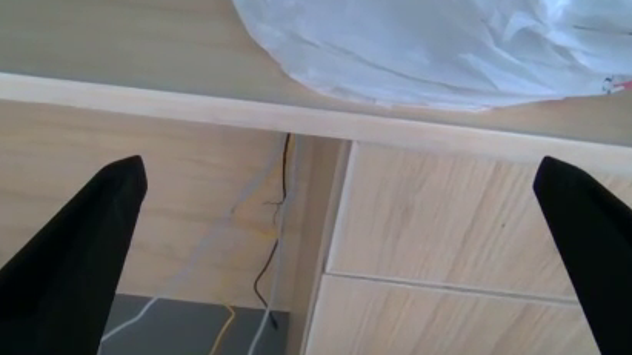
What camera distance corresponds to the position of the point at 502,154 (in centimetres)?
28.3

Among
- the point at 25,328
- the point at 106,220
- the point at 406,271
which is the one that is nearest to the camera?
the point at 25,328

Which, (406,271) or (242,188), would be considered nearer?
(406,271)

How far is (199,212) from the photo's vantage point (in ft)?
3.298

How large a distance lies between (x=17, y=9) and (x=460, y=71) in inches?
10.90

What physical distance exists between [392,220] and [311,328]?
146mm

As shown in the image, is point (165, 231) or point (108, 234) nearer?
point (108, 234)

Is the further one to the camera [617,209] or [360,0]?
[360,0]

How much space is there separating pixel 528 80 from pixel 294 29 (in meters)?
0.131

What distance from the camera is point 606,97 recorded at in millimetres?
322

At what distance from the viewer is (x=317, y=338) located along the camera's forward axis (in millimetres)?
434

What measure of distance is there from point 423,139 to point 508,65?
5.7cm

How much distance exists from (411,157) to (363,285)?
12.5 centimetres

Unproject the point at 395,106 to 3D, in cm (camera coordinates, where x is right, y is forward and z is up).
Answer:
(4.4, 28.1, 3.9)

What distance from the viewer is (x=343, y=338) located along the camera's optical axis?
43.2 centimetres

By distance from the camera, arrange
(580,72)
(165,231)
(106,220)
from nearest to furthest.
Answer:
(106,220)
(580,72)
(165,231)

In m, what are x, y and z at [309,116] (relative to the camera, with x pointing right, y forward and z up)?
(-0.004, 0.268, 0.032)

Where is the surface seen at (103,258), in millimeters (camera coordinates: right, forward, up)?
(-42, 97, -16)

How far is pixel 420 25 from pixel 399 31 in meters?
0.011

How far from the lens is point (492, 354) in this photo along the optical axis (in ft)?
1.427

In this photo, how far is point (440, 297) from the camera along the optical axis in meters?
0.384

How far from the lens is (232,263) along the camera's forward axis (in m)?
1.109

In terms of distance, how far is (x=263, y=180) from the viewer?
36.90 inches
